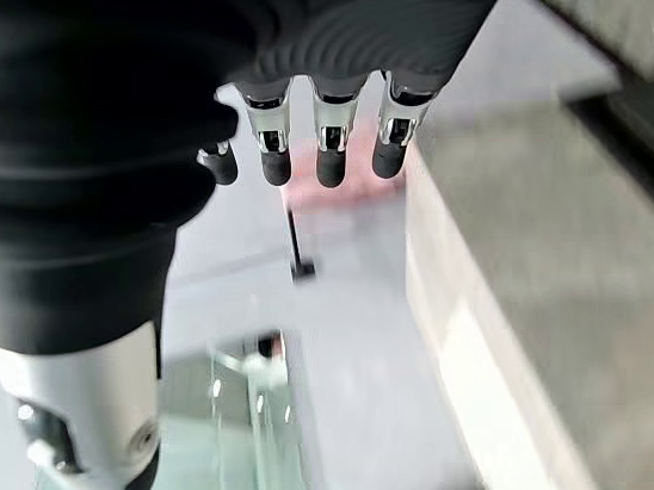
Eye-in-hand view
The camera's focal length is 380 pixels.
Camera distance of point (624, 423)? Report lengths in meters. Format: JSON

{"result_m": 0.255}

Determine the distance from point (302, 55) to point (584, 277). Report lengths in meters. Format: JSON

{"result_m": 0.298}

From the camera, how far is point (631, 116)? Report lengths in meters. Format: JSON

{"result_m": 0.341}

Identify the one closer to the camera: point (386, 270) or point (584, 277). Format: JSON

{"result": "point (584, 277)"}

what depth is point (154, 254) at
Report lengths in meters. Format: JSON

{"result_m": 0.061}

